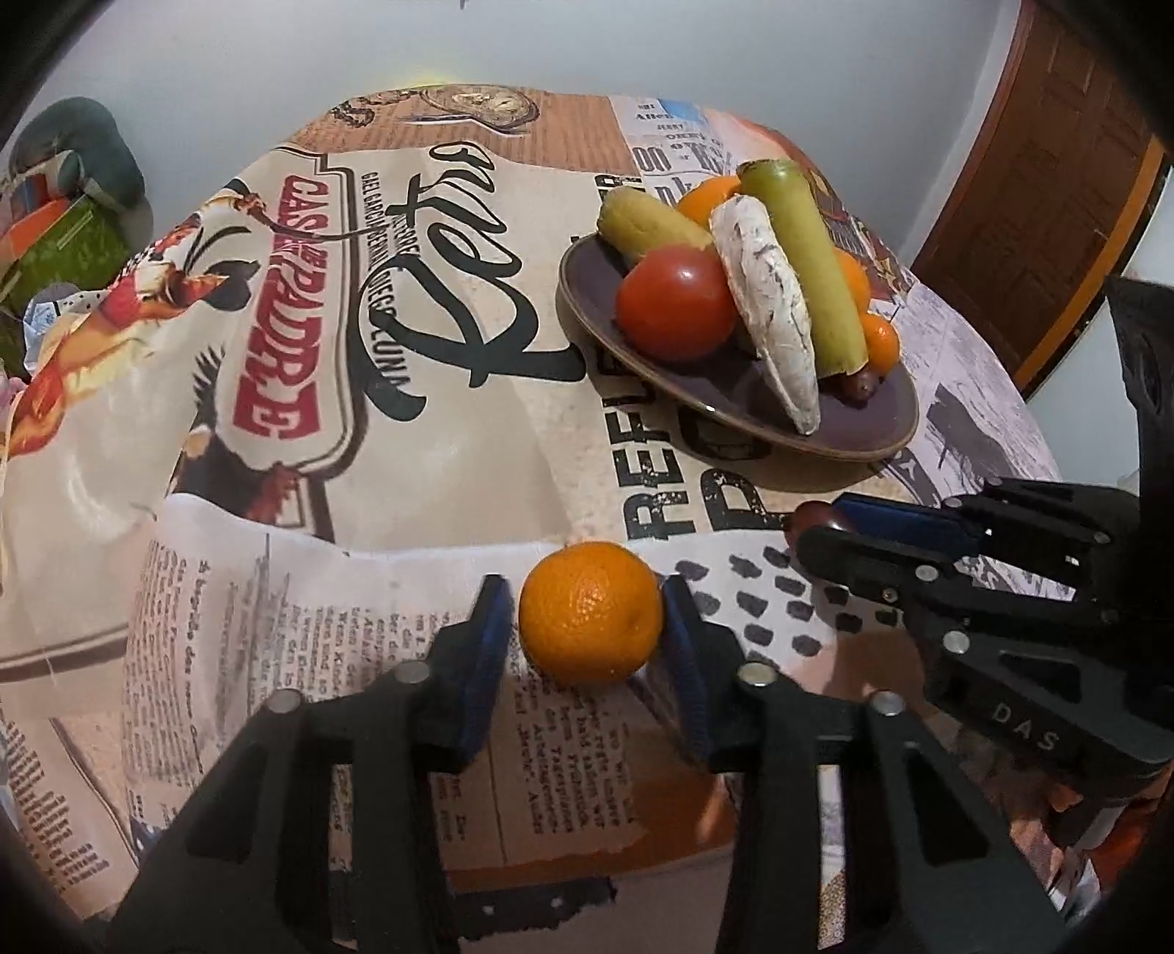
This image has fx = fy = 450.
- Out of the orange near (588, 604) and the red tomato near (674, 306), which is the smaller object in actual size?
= orange
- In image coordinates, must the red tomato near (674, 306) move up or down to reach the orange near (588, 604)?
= down
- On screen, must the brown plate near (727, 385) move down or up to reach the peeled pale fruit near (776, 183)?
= up
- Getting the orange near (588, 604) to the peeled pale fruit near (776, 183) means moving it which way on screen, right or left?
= right
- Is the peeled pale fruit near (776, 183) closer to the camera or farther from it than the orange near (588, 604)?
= farther
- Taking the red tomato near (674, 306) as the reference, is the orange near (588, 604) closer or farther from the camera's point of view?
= closer
